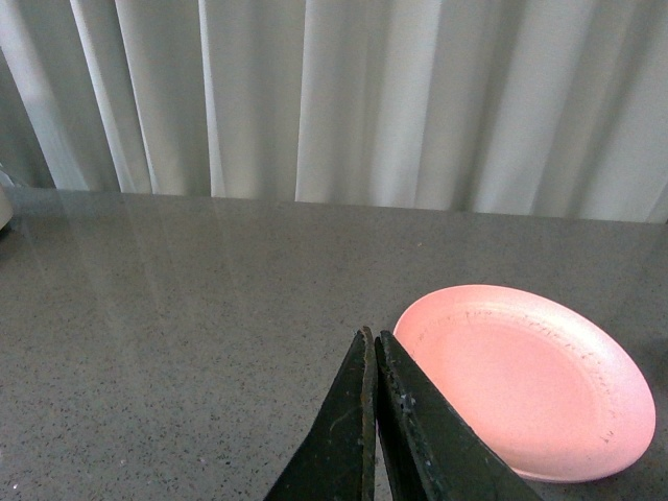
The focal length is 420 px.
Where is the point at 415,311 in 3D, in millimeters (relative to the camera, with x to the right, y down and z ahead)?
(88, 58, 444)

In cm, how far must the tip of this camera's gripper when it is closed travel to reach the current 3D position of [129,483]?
29.8

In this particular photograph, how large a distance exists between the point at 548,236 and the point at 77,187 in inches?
32.40

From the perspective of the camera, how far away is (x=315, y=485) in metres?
0.057

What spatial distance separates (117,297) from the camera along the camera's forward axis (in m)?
0.500

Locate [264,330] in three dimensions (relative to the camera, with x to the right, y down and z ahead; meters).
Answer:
(-0.074, 0.080, 0.451)

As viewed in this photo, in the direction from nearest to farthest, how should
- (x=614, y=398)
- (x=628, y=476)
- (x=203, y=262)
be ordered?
(x=628, y=476), (x=614, y=398), (x=203, y=262)

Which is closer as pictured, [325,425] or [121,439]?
[325,425]

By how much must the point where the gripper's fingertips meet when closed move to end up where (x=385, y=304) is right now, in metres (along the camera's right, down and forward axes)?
(0.053, 0.035, 0.389)

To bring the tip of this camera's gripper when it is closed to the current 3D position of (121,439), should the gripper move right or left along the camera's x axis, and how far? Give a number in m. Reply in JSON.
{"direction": "left", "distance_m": 0.182}

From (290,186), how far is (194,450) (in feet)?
1.615

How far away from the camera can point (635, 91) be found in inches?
23.40

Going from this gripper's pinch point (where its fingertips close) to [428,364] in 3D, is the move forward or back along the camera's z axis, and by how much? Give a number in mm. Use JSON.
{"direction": "forward", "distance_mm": 302}

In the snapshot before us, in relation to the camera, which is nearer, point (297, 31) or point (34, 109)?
point (297, 31)

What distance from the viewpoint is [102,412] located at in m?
0.360

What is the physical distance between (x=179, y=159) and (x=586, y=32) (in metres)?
0.642

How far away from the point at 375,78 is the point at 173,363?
0.482 meters

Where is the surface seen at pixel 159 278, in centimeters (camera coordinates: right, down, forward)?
(-22.5, 2.8, 53.7)

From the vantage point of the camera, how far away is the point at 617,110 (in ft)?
2.017

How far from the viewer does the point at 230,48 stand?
23.02 inches

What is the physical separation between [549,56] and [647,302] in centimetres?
34.6

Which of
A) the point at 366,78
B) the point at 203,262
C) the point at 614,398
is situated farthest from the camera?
the point at 366,78

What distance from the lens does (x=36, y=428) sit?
345 mm

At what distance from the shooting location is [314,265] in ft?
1.842

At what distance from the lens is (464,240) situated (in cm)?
62.3

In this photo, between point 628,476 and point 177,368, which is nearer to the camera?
point 628,476

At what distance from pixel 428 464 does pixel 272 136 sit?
67.7 centimetres
